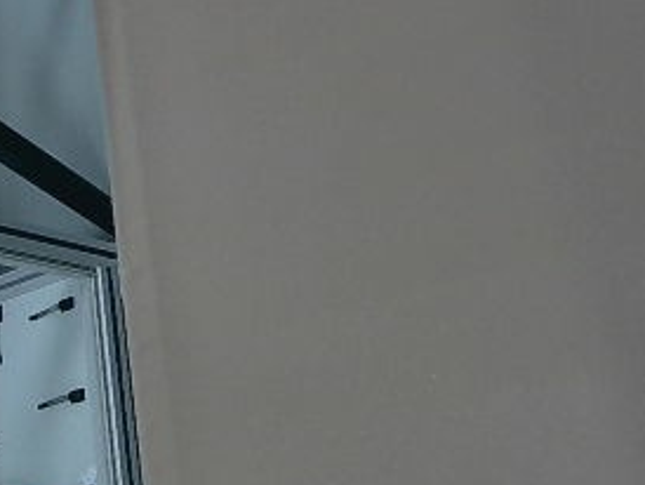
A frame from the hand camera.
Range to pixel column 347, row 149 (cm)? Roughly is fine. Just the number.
45
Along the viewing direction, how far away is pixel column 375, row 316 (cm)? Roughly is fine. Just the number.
44
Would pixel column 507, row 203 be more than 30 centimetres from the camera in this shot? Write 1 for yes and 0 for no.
1
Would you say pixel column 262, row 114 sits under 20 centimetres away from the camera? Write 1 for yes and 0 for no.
0
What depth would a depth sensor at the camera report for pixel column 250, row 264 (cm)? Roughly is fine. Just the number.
47
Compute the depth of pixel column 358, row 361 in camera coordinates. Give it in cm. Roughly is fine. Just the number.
44
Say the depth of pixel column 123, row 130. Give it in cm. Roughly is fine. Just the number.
51
